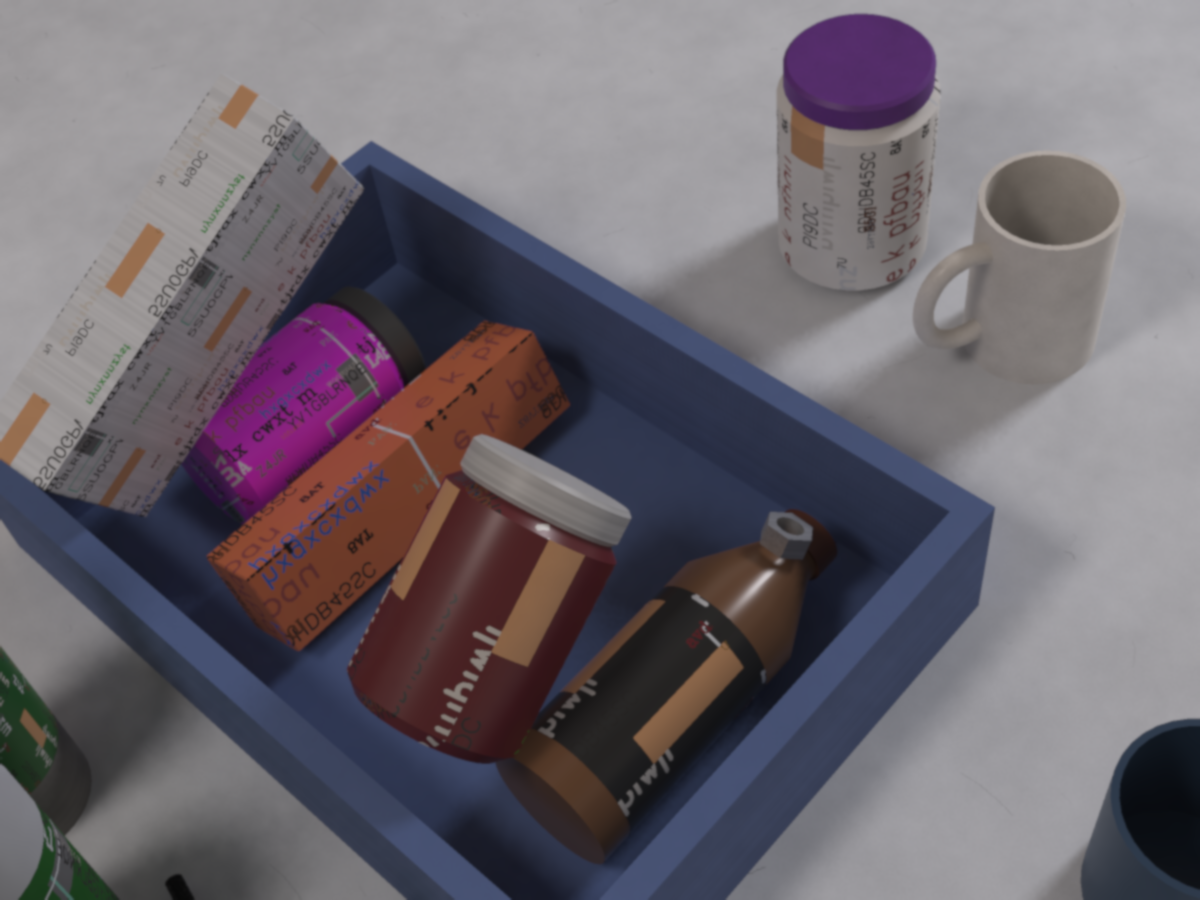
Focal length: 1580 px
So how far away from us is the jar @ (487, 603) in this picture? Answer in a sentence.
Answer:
Its depth is about 22.4 inches.
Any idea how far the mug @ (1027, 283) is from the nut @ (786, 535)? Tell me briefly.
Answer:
About 6.9 inches, straight-line.
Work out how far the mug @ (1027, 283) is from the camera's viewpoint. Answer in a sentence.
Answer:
It's 28.4 inches away.
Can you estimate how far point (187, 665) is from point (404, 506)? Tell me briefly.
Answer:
approx 5.0 inches
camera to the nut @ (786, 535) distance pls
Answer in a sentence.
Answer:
It's 25.8 inches away.
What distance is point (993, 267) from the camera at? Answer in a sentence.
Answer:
It's 28.7 inches away.
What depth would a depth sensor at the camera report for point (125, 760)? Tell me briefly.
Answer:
Maybe 27.3 inches.
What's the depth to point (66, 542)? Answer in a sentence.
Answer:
I'd estimate 26.7 inches.
